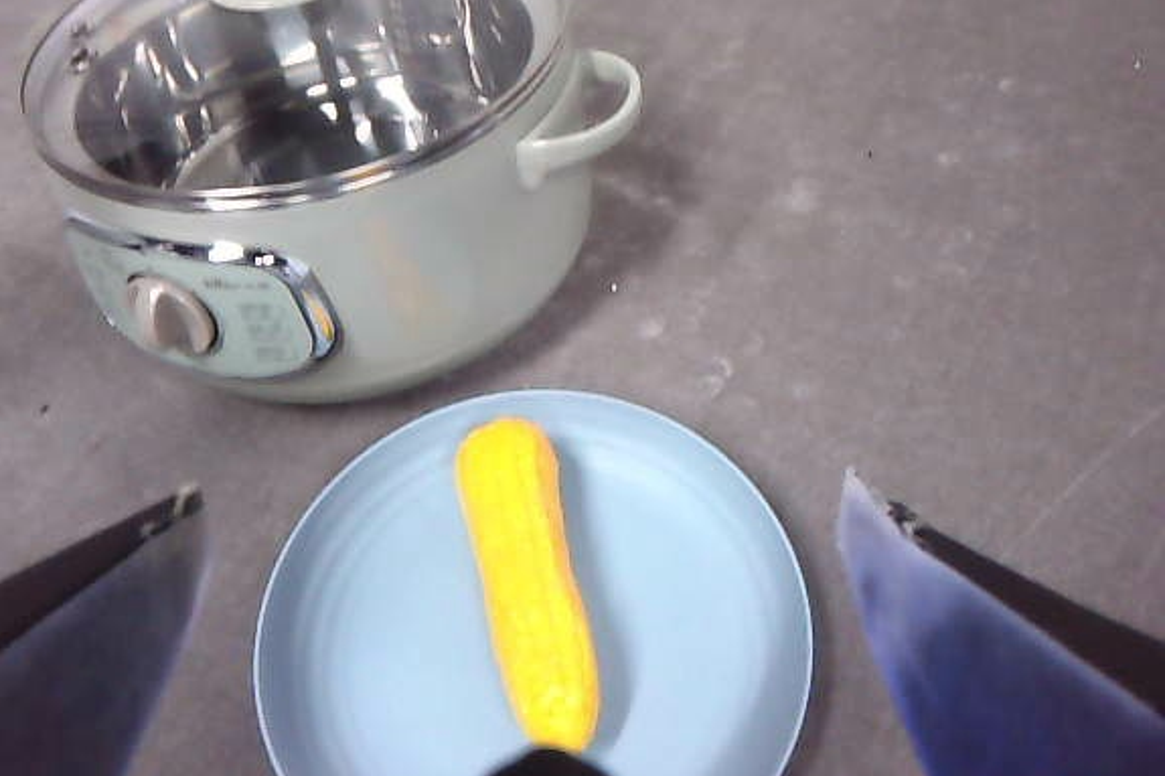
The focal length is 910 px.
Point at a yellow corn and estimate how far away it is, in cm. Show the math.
Position in the image: (541, 635)
Endpoints: (496, 420), (560, 746)
Span in the image = sqrt((560 - 496)**2 + (746 - 420)**2) = 332 px
Real span ~ 12.4 cm
Depth = focal length * real span / span in the image = 910 * 12.4 / 332 = 34.0 cm
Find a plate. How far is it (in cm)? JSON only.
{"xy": [383, 714], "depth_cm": 6.4}
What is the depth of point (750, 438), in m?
0.40
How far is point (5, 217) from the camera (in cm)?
55.6
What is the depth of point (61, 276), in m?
0.52
